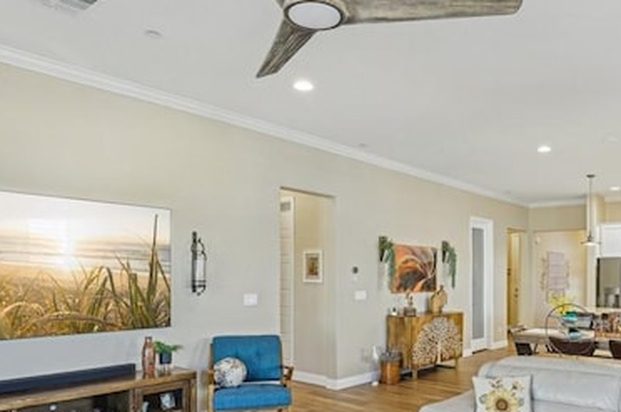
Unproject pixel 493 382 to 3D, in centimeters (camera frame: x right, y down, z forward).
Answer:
(121, 117, 309)

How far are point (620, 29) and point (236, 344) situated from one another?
393 centimetres

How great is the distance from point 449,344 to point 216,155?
14.1 ft

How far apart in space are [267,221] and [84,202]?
70.1 inches

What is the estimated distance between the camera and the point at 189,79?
175 inches

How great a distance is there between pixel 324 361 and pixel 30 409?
333cm

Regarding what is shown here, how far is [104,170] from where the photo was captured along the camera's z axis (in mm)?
4501

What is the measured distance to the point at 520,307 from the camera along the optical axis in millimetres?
10268

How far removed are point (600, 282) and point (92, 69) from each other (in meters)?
8.66

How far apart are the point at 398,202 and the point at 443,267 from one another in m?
1.49

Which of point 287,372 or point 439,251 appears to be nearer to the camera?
point 287,372

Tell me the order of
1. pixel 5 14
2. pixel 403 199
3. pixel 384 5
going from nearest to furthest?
pixel 384 5, pixel 5 14, pixel 403 199

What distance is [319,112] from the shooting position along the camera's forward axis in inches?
201

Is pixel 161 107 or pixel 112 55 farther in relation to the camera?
pixel 161 107

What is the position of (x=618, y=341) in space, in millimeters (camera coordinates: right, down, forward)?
(2863, 1252, 4208)

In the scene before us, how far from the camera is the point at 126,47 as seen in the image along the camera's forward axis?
12.9 ft

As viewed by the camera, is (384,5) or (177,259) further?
(177,259)

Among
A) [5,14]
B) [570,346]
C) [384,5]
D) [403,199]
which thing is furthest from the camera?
[403,199]

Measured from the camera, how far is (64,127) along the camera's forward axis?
433 cm

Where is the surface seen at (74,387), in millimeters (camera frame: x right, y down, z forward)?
(-1660, 1320, 3801)

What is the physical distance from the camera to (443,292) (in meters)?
7.27

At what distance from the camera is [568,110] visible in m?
4.56

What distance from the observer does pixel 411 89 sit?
432cm
